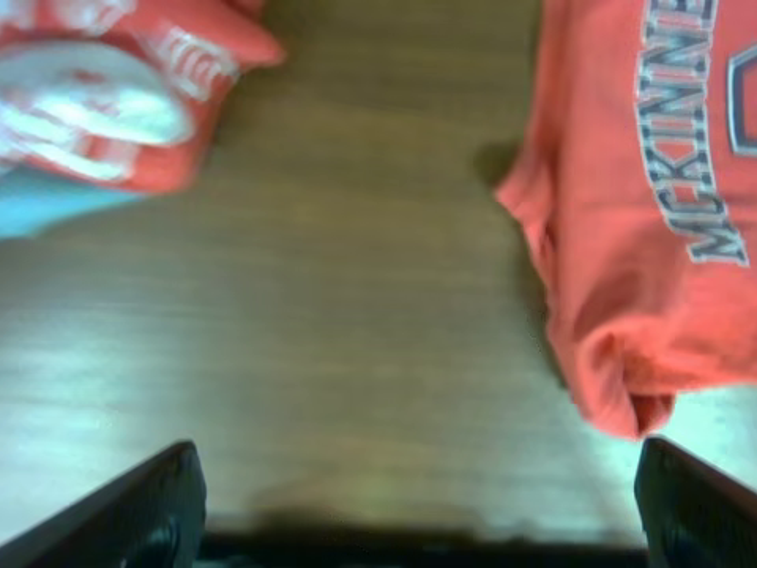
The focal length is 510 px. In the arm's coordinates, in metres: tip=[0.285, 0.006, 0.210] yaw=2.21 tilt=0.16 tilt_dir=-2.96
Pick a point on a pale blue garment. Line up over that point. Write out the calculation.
Pale blue garment: pixel (35, 198)
Going straight down, the gripper lands at: (398, 224)
Error right in the image: about -0.164 m
Error up in the image: about 0.027 m
Image right, in the arm's axes = (cos(yaw), sin(yaw)) = (cos(2.21), sin(2.21)) = (-0.597, 0.803)
Image up, in the arm's axes = (-sin(yaw), cos(yaw)) = (-0.803, -0.597)
Move = error right * image right + error up * image up = -0.164 * (-0.597, 0.803) + 0.027 * (-0.803, -0.597) = (0.076, -0.148) m
Target = tip + move = (0.285, 0.006) + (0.076, -0.148) = (0.361, -0.142) m
Distance to move = sqrt(0.076^2 + (-0.148)^2) = 0.166 m
Lined up to begin with (within 0.02 m)? 0.166 >= 0.02, so no
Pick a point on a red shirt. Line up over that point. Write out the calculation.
Red shirt: pixel (715, 188)
Going straight down, the gripper lands at: (398, 224)
Error right in the image: about 0.194 m
Error up in the image: about 0.023 m
Image right, in the arm's axes = (cos(yaw), sin(yaw)) = (cos(2.21), sin(2.21)) = (-0.597, 0.803)
Image up, in the arm's axes = (-sin(yaw), cos(yaw)) = (-0.803, -0.597)
Move = error right * image right + error up * image up = 0.194 * (-0.597, 0.803) + 0.023 * (-0.803, -0.597) = (-0.134, 0.142) m
Target = tip + move = (0.285, 0.006) + (-0.134, 0.142) = (0.151, 0.148) m
Distance to move = sqrt((-0.134)^2 + 0.142^2) = 0.195 m
Lined up to begin with (within 0.02 m)? 0.195 >= 0.02, so no
